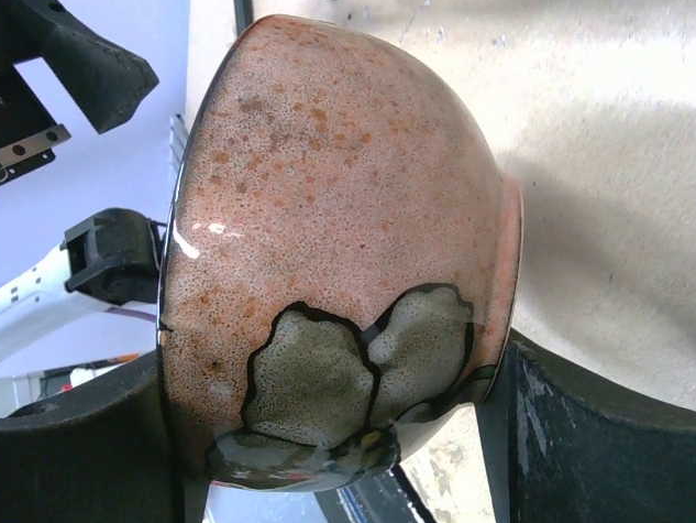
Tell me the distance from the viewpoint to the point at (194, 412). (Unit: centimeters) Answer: 8.9
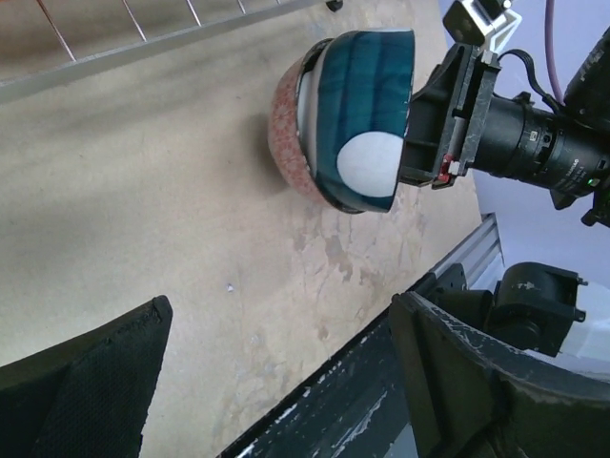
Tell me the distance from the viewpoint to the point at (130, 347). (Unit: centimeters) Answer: 11.3
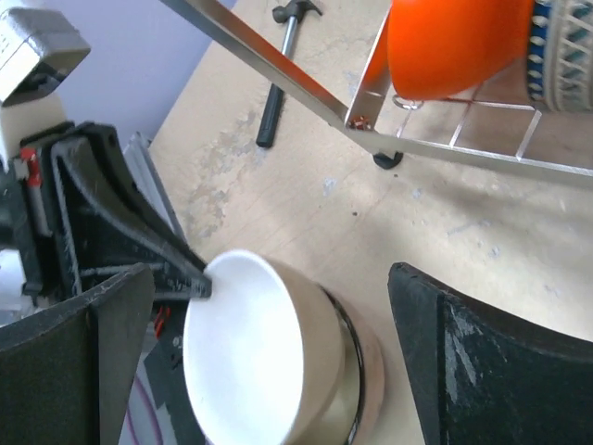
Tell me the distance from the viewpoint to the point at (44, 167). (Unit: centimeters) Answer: 19.5
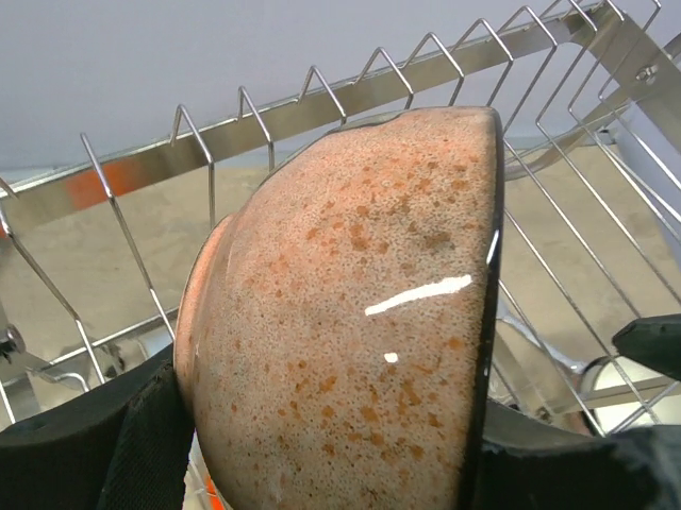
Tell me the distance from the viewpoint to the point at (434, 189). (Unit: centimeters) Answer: 7.5
